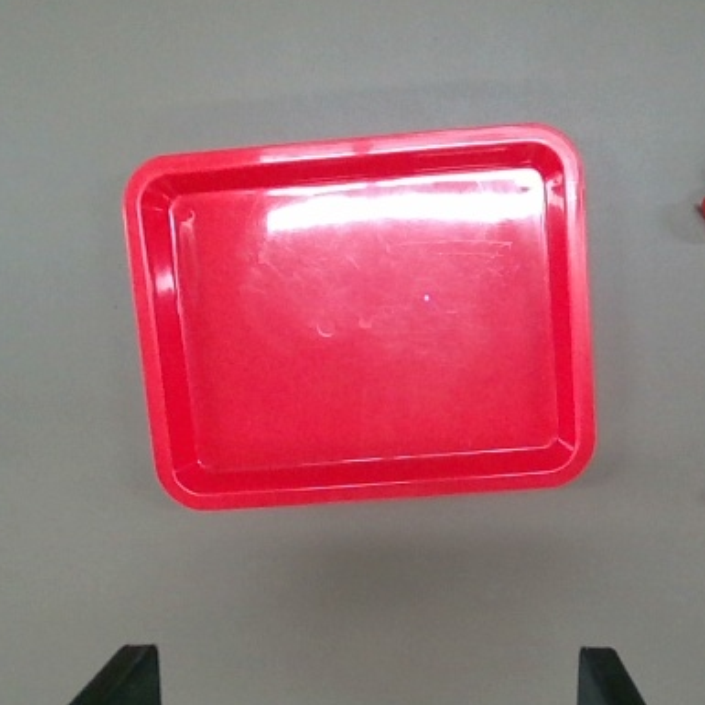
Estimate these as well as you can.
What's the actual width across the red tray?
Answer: Around 329 mm, I'd say.
